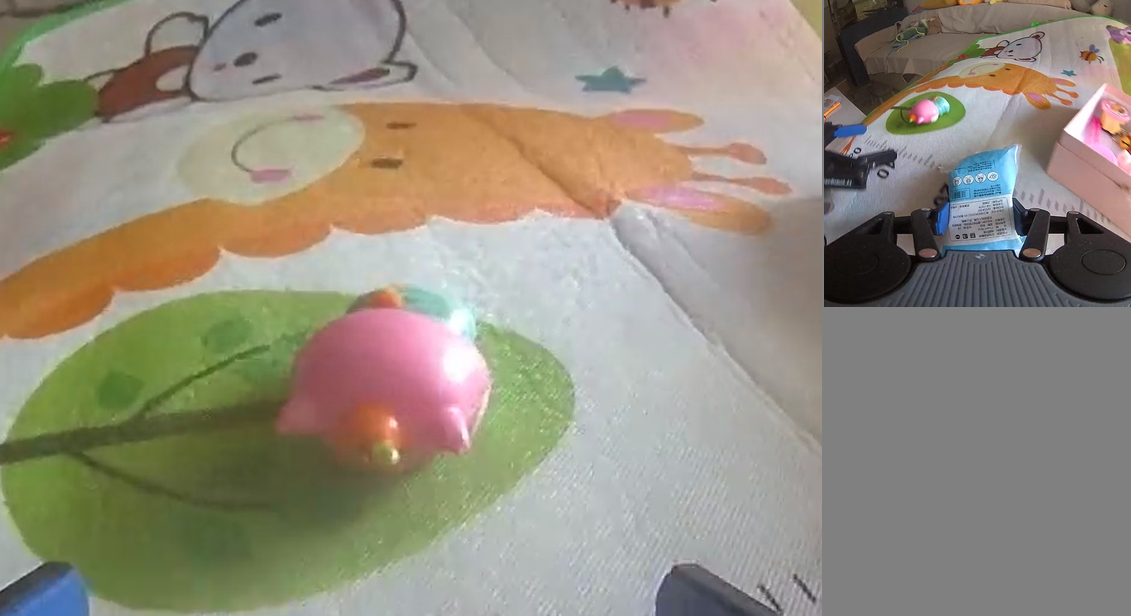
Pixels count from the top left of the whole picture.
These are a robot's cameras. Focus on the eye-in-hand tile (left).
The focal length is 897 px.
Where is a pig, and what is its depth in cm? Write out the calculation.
Pixel: (390, 396)
Edge pixels: (297, 352), (486, 408)
Apparent span = √((486 - 297)² + (408 - 352)²) = 197 px
Physical span ≈ 4.8 cm
Depth = focal length × physical span / apparent span = 897 × 4.8 / 197 = 21.9 cm
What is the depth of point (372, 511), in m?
0.213
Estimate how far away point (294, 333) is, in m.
0.282
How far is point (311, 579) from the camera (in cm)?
19.4
